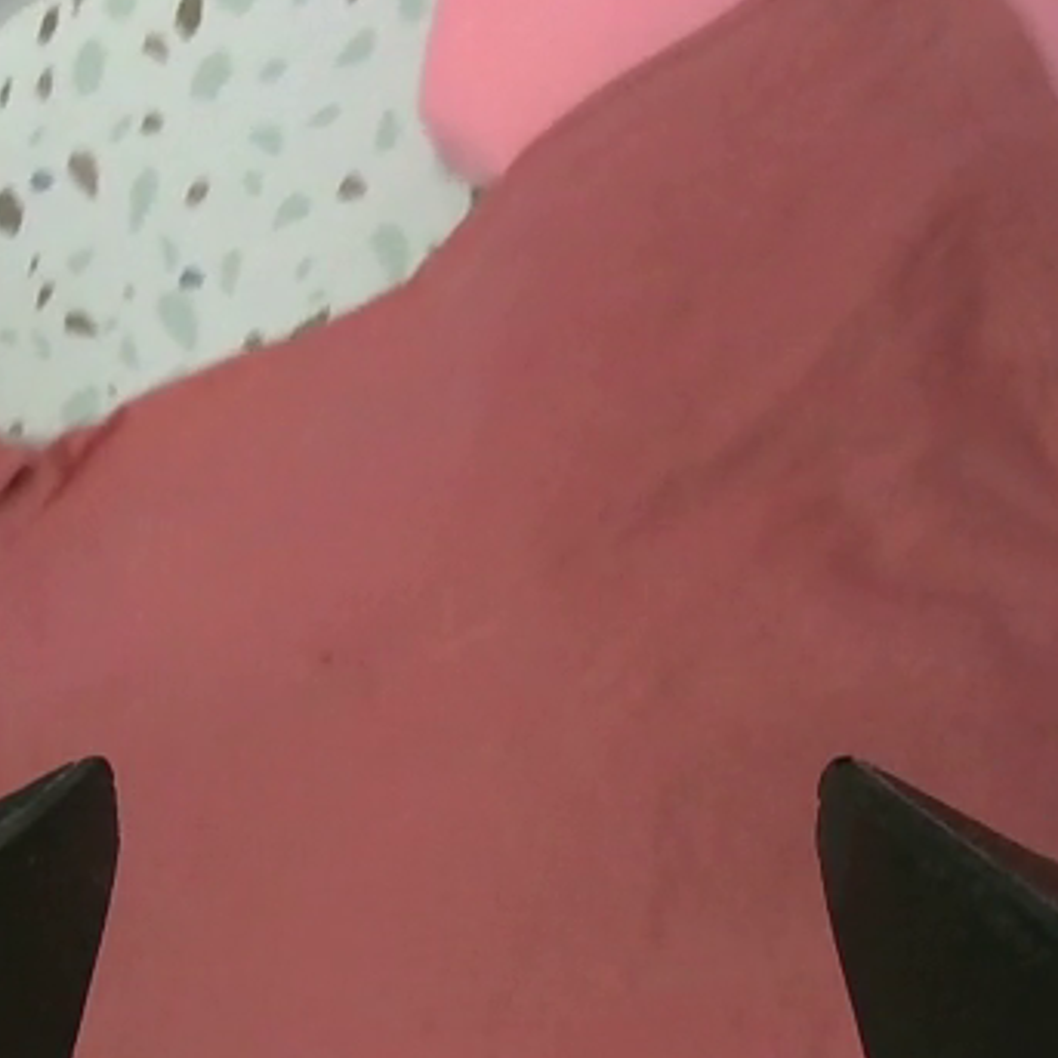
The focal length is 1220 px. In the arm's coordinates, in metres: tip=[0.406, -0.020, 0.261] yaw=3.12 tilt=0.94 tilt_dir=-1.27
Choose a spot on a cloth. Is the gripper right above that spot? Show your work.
Cloth: at (467, 621)
Spot straight below the gripper: (786, 695)
Error right in the image ≈ -0.109 m
Error up in the image ≈ 0.024 m
Image right, in the arm's axes = (cos(yaw), sin(yaw)) = (cos(3.12), sin(3.12)) = (-1.000, 0.022)
Image up, in the arm's axes = (-sin(yaw), cos(yaw)) = (-0.022, -1.000)
Move = error right × image right + error up × image up = -0.109 × (-1.000, 0.022) + 0.024 × (-0.022, -1.000) = (0.108, -0.026) m
Goal = tip + move = (0.406, -0.020) + (0.108, -0.026) = (0.514, -0.046) m
Length of the move = √(0.108² + (-0.026)²) = 0.111 m
Lined up (within 0.02 m)? 0.111 ≥ 0.02, so no
